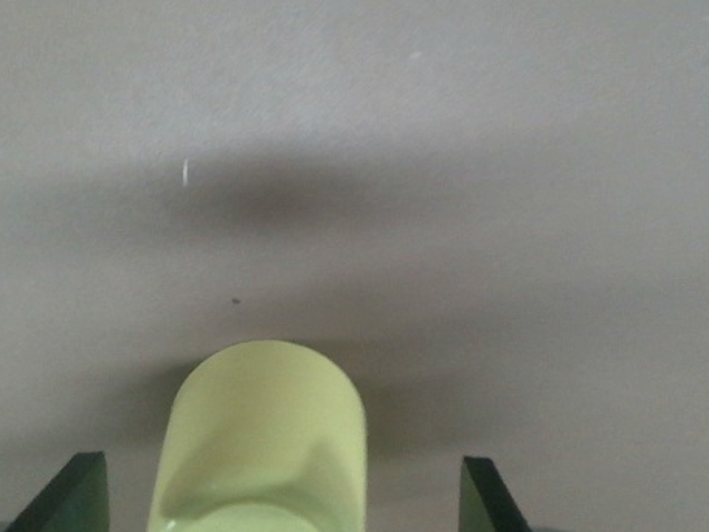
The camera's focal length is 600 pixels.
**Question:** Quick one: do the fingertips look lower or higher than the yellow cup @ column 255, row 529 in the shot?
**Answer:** Higher

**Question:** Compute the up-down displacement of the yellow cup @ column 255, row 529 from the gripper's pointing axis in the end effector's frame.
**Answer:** Down by 0.6 centimeters

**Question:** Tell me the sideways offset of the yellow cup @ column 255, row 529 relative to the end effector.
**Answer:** Left by 0.8 centimeters

